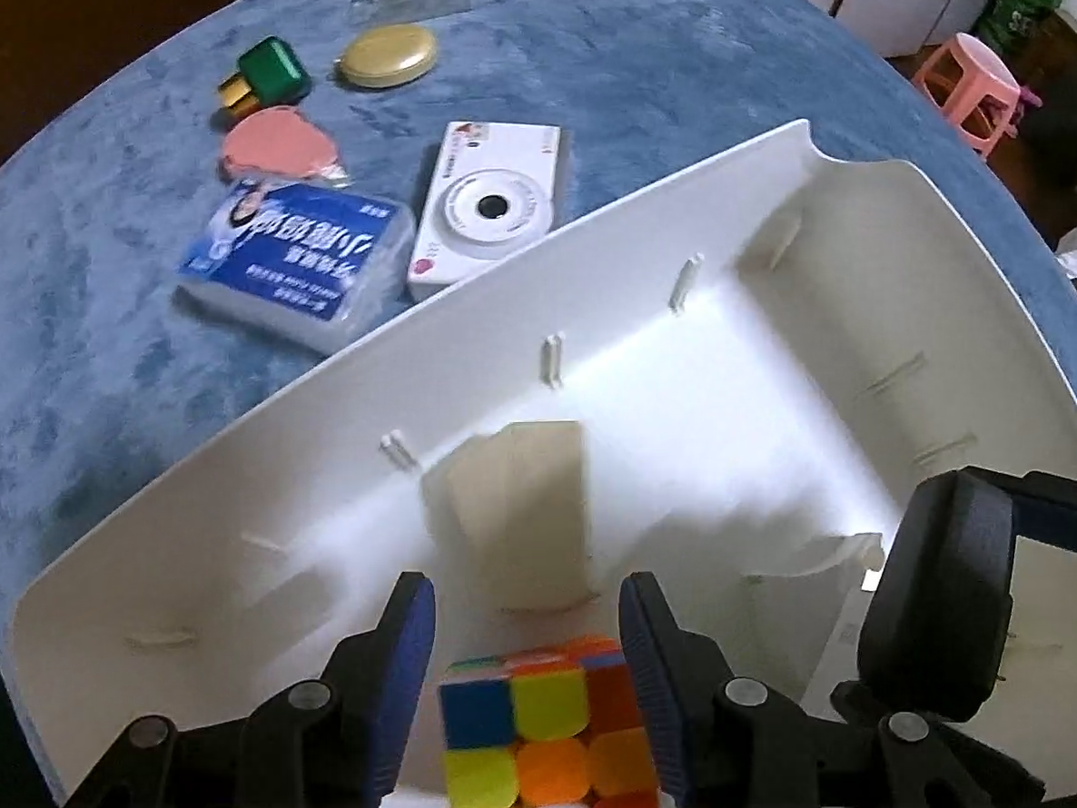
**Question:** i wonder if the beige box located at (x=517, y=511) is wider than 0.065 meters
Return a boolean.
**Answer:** False

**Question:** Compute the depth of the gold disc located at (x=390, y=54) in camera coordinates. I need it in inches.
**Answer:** Roughly 9.3 inches.

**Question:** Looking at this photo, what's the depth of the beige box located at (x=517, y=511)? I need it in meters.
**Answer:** Roughly 0.168 meters.

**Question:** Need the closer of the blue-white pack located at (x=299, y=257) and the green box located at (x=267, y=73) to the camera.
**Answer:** The blue-white pack.

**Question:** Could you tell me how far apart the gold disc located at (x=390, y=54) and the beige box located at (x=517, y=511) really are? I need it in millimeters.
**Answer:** Roughly 247 millimeters.

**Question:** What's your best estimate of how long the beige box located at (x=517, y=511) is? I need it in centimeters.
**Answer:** Roughly 5.8 centimeters.

